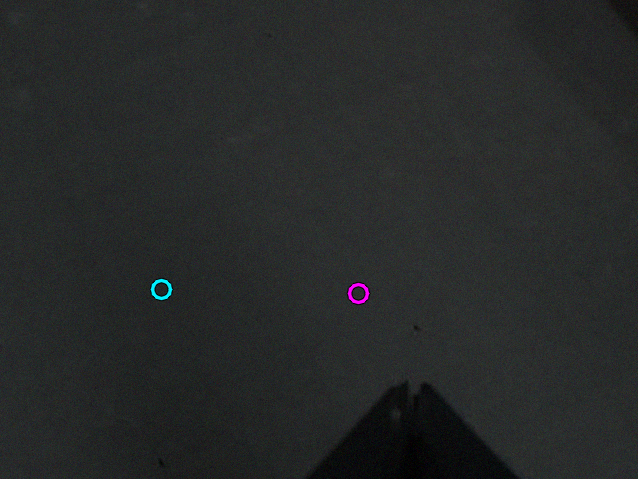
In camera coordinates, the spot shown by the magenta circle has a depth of 50 centimeters.
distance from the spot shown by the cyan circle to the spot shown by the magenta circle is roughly 11 centimeters
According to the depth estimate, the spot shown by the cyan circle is 51 centimeters from the camera.
